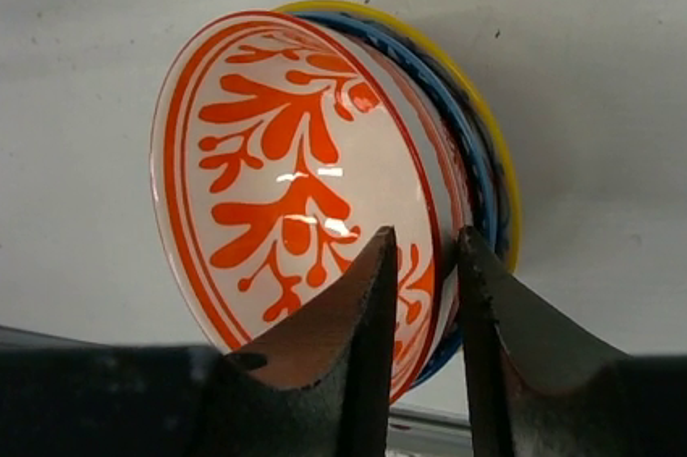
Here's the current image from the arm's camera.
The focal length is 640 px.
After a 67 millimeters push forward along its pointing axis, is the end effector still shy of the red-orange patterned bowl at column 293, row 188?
No

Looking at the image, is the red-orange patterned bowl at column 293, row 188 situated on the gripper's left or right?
Left, judging by the image.

